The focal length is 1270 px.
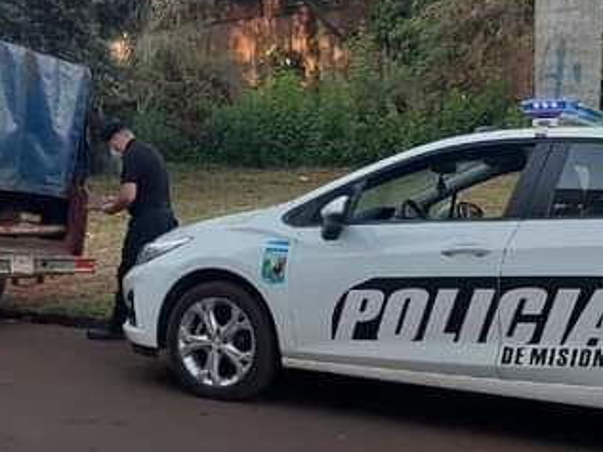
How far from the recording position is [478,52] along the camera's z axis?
976 inches

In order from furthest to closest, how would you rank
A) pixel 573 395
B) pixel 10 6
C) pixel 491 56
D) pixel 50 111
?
pixel 491 56 > pixel 10 6 > pixel 50 111 > pixel 573 395

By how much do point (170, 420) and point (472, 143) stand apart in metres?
2.14

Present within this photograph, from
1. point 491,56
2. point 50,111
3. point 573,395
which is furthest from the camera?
point 491,56

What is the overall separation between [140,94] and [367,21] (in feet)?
23.2

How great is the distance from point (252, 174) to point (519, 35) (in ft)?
19.1

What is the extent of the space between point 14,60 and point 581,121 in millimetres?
4614

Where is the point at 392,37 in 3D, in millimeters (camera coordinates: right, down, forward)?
(1998, -4193, 28409)

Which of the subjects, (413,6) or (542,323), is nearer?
(542,323)

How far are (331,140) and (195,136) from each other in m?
3.54

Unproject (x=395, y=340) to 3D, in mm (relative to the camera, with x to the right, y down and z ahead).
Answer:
(487, 594, 6636)

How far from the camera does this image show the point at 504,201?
21.5 ft

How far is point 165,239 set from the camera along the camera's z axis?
297 inches

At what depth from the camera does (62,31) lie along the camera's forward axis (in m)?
21.5

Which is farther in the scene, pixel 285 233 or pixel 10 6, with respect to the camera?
pixel 10 6

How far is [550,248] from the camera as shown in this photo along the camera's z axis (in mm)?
6241

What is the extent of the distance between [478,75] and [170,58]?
24.1ft

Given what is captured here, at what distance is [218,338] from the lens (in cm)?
717

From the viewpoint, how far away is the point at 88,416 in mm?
6658

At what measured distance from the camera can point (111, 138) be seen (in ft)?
29.2

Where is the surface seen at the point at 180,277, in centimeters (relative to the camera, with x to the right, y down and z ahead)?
(-69, 29, 724)

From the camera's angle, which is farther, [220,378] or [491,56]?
[491,56]

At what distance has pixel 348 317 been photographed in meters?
6.75
